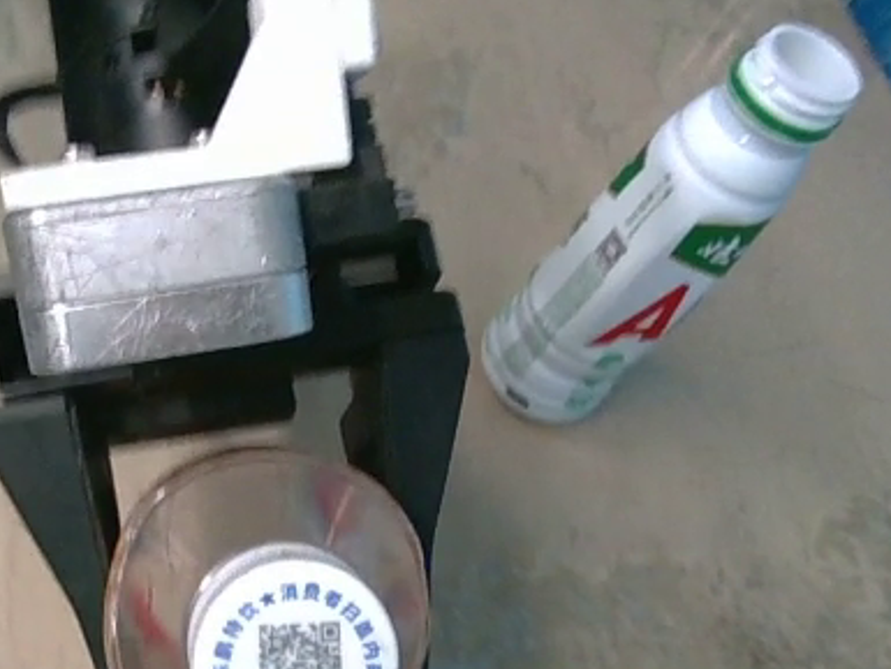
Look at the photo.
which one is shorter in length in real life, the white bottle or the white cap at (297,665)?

the white cap

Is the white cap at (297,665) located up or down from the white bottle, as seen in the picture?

down

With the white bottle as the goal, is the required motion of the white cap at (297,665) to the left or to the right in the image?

right

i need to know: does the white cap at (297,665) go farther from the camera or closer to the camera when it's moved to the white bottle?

farther

